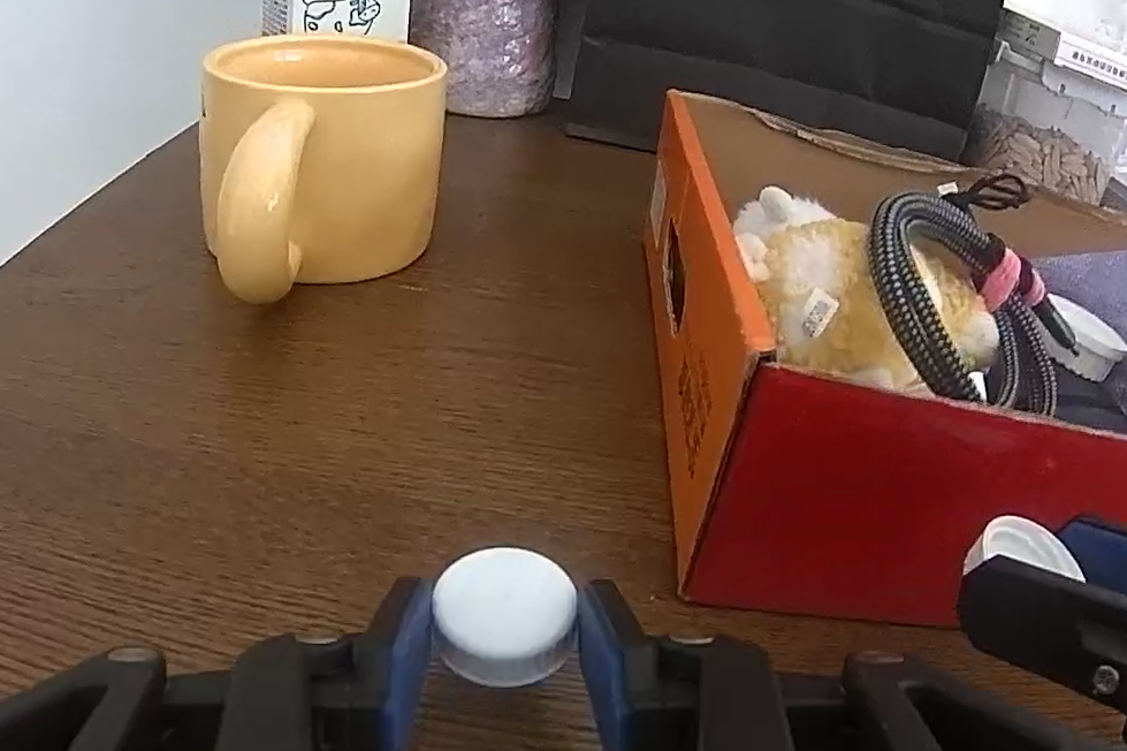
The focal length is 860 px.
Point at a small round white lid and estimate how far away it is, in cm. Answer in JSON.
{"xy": [502, 604], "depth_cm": 14.7}
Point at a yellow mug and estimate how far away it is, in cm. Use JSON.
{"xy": [317, 130], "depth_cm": 27.6}
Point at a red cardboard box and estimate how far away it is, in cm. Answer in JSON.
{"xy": [815, 494], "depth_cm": 17.9}
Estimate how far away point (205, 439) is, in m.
0.233
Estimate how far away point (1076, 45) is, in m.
0.390
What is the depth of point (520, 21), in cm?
49.6
